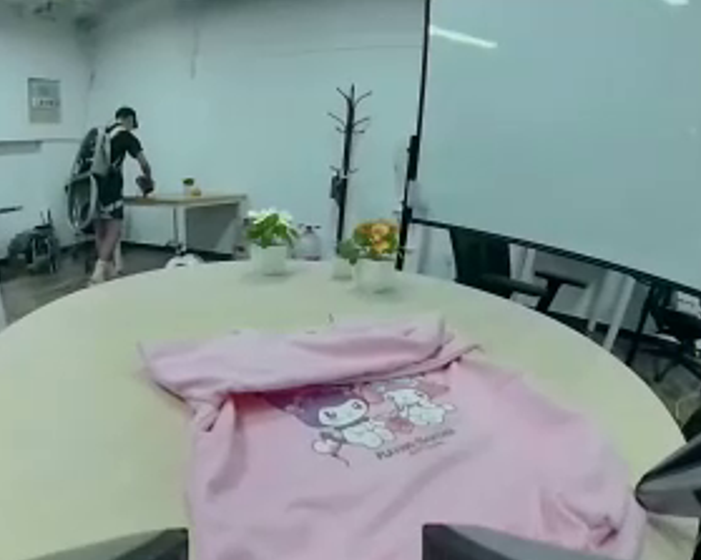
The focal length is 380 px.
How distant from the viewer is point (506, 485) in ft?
0.869

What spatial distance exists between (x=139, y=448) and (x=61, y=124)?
5431mm

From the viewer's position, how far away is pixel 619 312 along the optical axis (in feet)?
8.309

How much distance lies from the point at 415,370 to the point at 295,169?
3.368 m

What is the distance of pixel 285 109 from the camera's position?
11.419 feet

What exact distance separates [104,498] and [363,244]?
2.092ft

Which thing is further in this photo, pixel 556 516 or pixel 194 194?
pixel 194 194

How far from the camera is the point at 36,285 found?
9.560 ft

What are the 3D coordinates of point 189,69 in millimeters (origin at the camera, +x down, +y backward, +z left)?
(-2349, -3730, 1660)

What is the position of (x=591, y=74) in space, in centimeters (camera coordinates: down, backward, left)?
(-60.0, -96.9, -68.7)

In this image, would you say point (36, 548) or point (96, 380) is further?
point (96, 380)

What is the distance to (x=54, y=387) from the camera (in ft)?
1.059

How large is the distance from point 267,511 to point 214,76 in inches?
171.10

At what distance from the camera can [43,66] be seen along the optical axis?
3.501 m

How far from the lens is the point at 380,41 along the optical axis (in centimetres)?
310.4

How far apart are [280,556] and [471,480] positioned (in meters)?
0.166

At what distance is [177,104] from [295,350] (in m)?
4.394

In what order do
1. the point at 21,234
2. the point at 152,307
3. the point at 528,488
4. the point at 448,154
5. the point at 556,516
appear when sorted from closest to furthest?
the point at 556,516 → the point at 528,488 → the point at 152,307 → the point at 448,154 → the point at 21,234

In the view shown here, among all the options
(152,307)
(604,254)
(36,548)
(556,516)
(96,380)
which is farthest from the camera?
(604,254)

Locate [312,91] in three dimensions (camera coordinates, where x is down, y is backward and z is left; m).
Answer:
(-1.730, -3.365, 0.311)

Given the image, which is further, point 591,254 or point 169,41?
point 169,41

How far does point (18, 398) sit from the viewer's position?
11.51 inches

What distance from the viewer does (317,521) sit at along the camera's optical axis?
0.214 m
